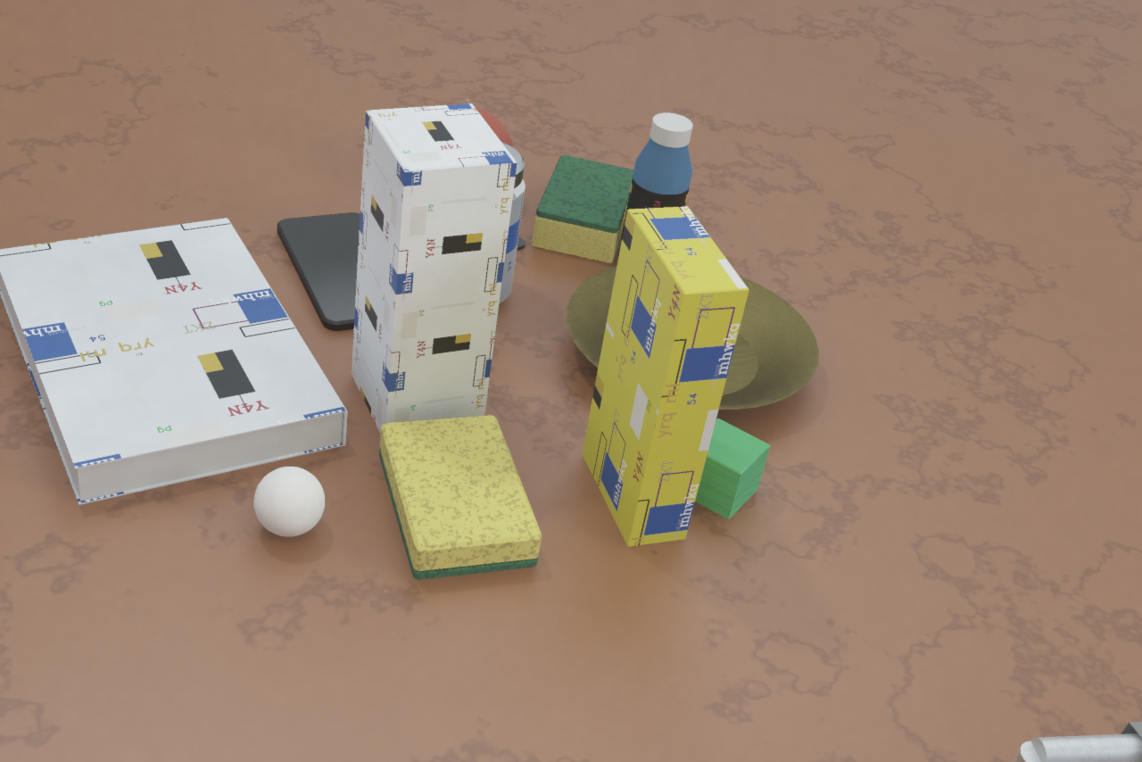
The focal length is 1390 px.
**Could you check which is nearer to the camera, the spot at [516, 141] or the sponge at [458, 497]?
Options: the spot at [516, 141] | the sponge at [458, 497]**
the sponge at [458, 497]

**How far is the sponge at [458, 497] away from the spot at [603, 252]?
Options: 91 mm | 174 mm | 631 mm | 331 mm**
331 mm

**Compute the depth of the block at [731, 469] in camera coordinates.
Options: 1445 mm | 841 mm**
841 mm

**the depth at the ball at [289, 501]?
Options: 772 mm | 1418 mm**
772 mm

**Distance of the book at [163, 358] from the lens?
Options: 1993 mm | 1314 mm | 572 mm | 867 mm**
867 mm

